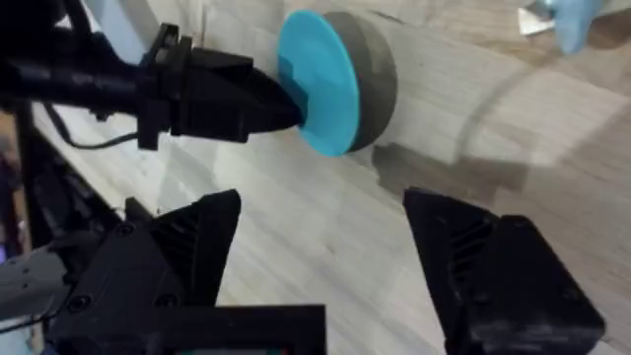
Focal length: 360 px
Which is at a greater distance from the camera, point (306, 146) or point (113, 23)?
Point (306, 146)

Which is at a greater distance from the camera, point (454, 34) or point (271, 116)?
Point (271, 116)

Which is at a greater distance from the camera, point (15, 207) or point (455, 189)?
Point (15, 207)

Give the depth of point (104, 134) relative to the camera.
614 mm

Based on this photo, what's the distance between point (15, 207) and point (455, 189)?
1752 mm

Using depth, how far is point (306, 146) from point (454, 34)?
160 mm

